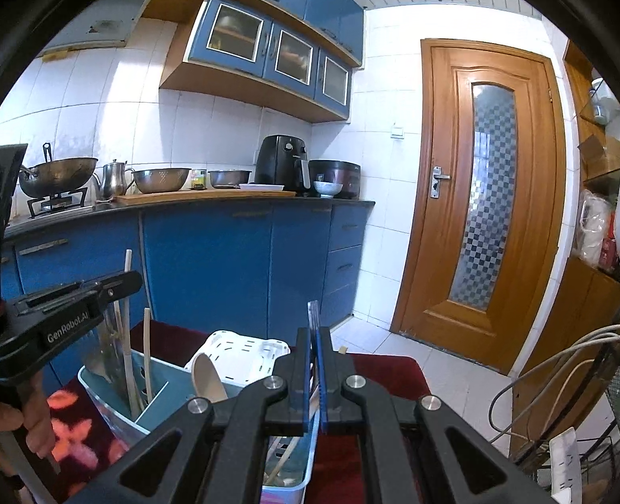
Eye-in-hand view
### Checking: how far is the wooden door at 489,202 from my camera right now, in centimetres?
103 cm

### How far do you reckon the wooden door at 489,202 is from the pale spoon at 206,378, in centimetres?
140 cm

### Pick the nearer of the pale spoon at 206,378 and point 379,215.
the pale spoon at 206,378

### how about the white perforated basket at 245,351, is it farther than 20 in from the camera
nope

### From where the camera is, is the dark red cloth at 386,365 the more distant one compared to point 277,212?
nope

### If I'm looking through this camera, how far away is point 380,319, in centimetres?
155 cm

